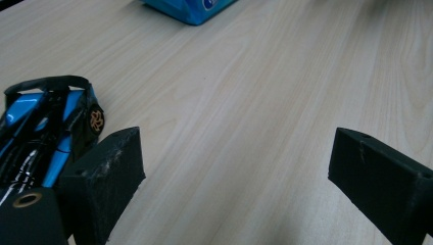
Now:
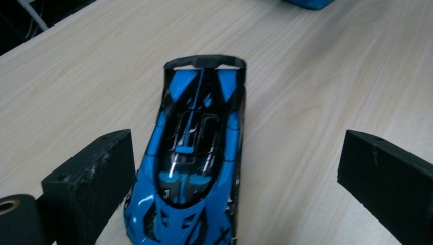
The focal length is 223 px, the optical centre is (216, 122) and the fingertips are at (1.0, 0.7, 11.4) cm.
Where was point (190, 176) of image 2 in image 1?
out of view
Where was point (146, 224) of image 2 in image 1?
out of view
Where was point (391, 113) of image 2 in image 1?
[238, 121]
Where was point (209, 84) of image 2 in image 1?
[53, 106]
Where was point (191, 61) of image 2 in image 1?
[38, 84]
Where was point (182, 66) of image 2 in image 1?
[28, 90]
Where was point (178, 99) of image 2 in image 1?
[12, 125]
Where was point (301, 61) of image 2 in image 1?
[170, 76]
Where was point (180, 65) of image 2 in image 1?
[25, 89]
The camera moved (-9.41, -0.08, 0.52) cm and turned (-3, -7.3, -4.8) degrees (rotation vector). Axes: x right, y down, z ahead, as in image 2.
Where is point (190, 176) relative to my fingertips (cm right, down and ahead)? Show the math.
Match in image 1: out of view, so can't triangulate
Estimated depth ≈ 13.6 cm
Right of the camera = (x − centre x) × depth ÷ focal length = (190 − 216) × 13.6 ÷ 223 = -1.6 cm
Down from the camera = (y − centre y) × depth ÷ focal length = (176 − 122) × 13.6 ÷ 223 = 3.3 cm
Offset = (right, down, depth) − fingertips = (-1.6, 3.3, 13.6) − (1.0, 0.7, 11.4) = (-2.6, 2.6, 2.2) cm
Between the fingers? no
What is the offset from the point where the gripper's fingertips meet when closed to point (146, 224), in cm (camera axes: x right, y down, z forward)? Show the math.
Match in image 1: out of view, so can't triangulate
Estimated depth ≈ 12.8 cm
Right of the camera = (x − centre x) × depth ÷ focal length = (146 − 216) × 12.8 ÷ 223 = -4.0 cm
Down from the camera = (y − centre y) × depth ÷ focal length = (224 − 122) × 12.8 ÷ 223 = 5.9 cm
Offset = (right, down, depth) − fingertips = (-4.0, 5.9, 12.8) − (1.0, 0.7, 11.4) = (-5.0, 5.2, 1.4) cm
Between the fingers? no
